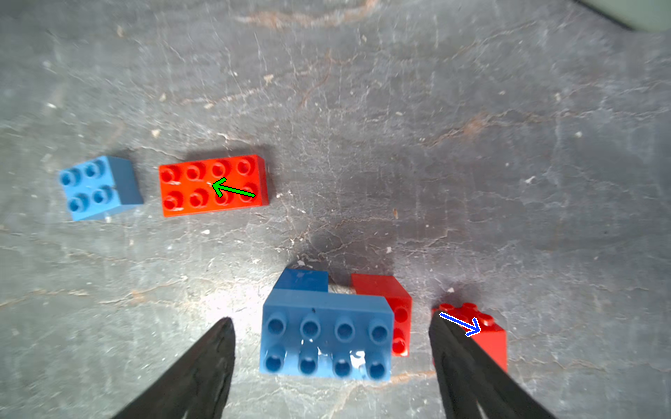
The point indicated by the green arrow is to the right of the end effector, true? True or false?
False
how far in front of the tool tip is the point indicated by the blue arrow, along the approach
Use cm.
3.3cm
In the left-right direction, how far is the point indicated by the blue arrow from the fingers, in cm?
Right by 8.9cm
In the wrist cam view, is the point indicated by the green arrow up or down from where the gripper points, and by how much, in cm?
Up by 3.0cm
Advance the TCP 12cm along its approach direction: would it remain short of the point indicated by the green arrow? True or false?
False
